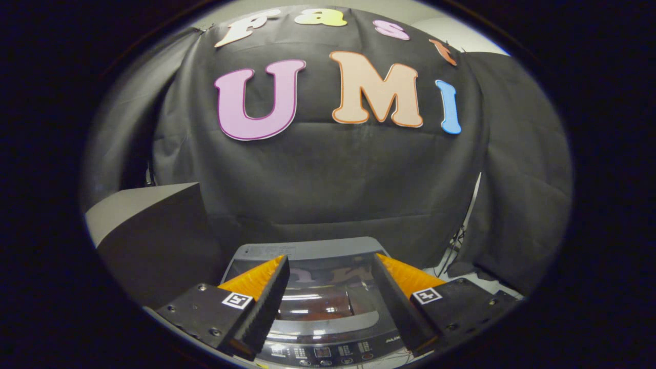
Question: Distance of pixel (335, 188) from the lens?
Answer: 48.5 cm.

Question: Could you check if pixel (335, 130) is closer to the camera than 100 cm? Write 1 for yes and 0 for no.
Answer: 1

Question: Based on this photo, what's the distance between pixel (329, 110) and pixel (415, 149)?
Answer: 29.9 cm.

